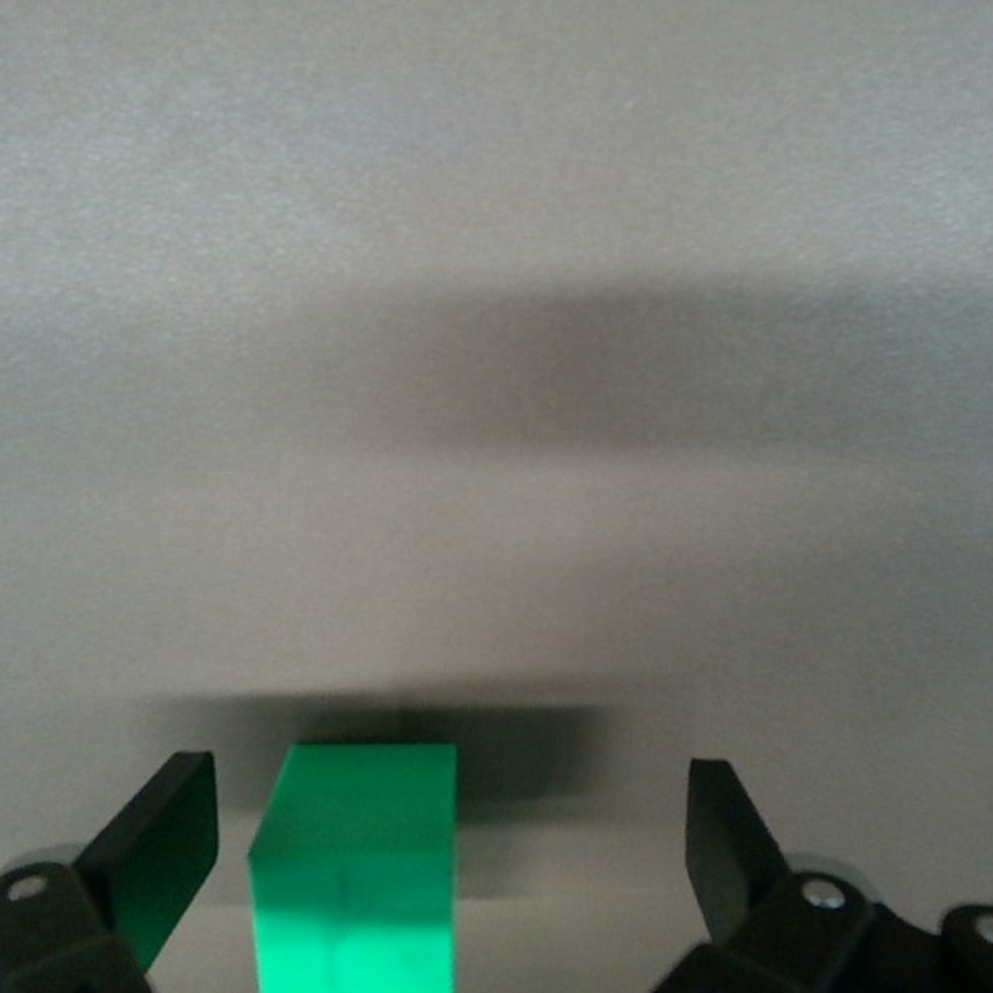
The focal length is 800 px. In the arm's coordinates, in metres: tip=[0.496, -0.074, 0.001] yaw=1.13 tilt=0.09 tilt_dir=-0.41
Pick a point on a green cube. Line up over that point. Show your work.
Green cube: at (354, 859)
Spot straight below the gripper: (454, 808)
Offset right in the picture ≈ -0.015 m
Offset up in the picture ≈ 0.007 m (measured parallel to the ground, though from here the point appears below the landing spot)
Picture right, in the arm's axes = (cos(yaw), sin(yaw)) = (cos(1.13), sin(1.13)) = (0.427, 0.904)
Picture up, in the arm's axes = (-sin(yaw), cos(yaw)) = (-0.904, 0.427)
Move = offset right × picture right + offset up × picture up = -0.015 × (0.427, 0.904) + 0.007 × (-0.904, 0.427) = (-0.013, -0.011) m
New position = tip + move = (0.496, -0.074) + (-0.013, -0.011) = (0.483, -0.085) m
Distance to move = √((-0.013)² + (-0.011)²) = 0.017 m
Lined up before the move (within 0.02 m)? 0.017 < 0.02, so yes
